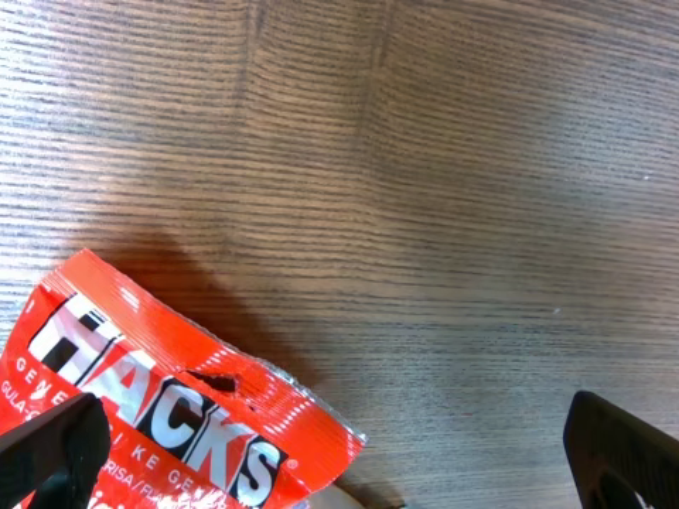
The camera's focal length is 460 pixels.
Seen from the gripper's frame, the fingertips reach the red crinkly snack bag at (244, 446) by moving 2.9 centimeters to the left, 4.7 centimeters down and 3.4 centimeters forward.
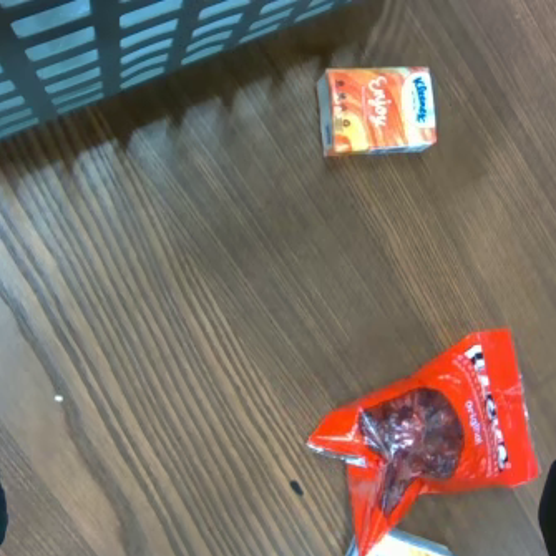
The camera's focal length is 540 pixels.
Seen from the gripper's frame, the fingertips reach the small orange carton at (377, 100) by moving 6.9 centimeters to the right, 3.5 centimeters up and 30.1 centimeters forward.
